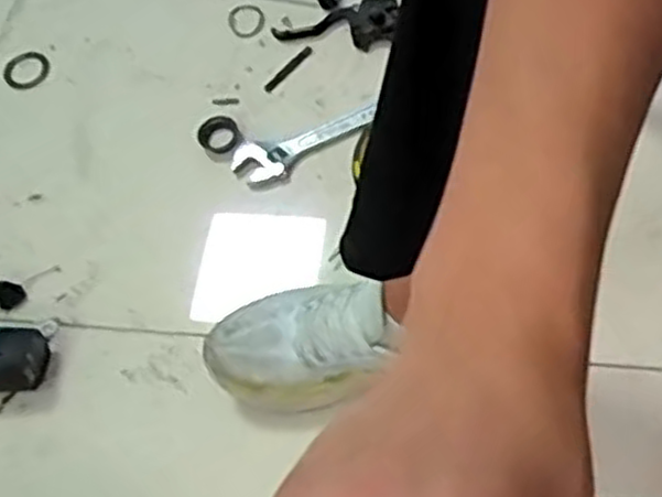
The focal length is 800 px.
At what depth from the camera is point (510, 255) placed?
0.212 meters

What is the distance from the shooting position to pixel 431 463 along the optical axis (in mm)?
184

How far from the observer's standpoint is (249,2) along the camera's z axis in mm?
949

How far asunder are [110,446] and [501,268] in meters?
0.619

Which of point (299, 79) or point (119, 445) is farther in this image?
point (299, 79)

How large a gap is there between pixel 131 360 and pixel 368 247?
0.389 m

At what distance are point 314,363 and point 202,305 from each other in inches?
5.94

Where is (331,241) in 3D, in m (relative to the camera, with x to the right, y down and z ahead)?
(0.002, -0.007, 0.798)

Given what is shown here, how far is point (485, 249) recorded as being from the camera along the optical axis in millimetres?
215

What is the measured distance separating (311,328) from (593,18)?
0.492 m

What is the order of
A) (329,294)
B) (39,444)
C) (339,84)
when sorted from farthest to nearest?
1. (339,84)
2. (39,444)
3. (329,294)

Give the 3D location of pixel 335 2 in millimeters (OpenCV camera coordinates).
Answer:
(6, -283, 913)

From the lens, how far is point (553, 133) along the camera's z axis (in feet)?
0.699

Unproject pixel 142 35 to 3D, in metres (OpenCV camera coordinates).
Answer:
(-0.215, -0.248, 0.951)

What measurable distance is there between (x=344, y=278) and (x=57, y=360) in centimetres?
27.2

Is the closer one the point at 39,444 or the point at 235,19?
the point at 39,444

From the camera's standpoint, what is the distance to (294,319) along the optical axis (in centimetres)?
68.8

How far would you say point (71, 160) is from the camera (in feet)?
2.879

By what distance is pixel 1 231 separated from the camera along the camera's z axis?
85.0 cm

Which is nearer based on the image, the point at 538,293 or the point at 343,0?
the point at 538,293

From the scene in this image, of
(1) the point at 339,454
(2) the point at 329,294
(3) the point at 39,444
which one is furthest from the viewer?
(3) the point at 39,444

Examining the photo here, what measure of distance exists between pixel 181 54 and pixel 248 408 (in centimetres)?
41.2

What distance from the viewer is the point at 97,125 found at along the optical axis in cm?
89.4
